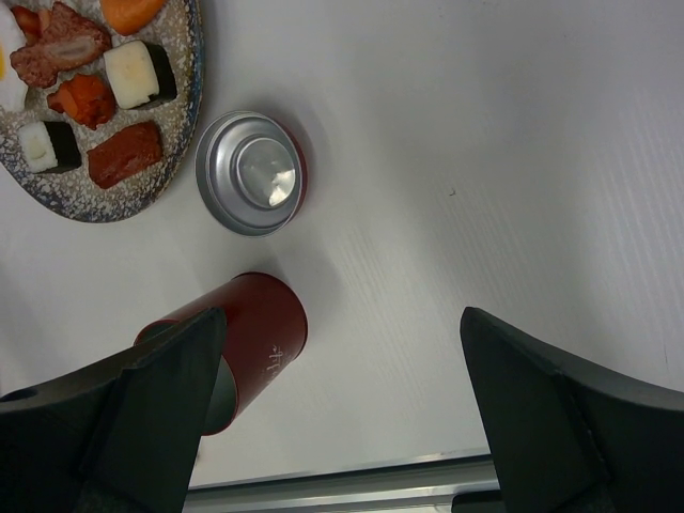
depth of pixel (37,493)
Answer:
6.3 cm.
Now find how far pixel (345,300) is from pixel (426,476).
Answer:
16.3 cm.
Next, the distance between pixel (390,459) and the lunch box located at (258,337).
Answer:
16.4 cm.
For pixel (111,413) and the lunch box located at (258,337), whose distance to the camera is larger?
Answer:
The lunch box located at (258,337).
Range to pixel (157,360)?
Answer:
9.7 cm.
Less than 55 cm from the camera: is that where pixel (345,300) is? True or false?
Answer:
True.
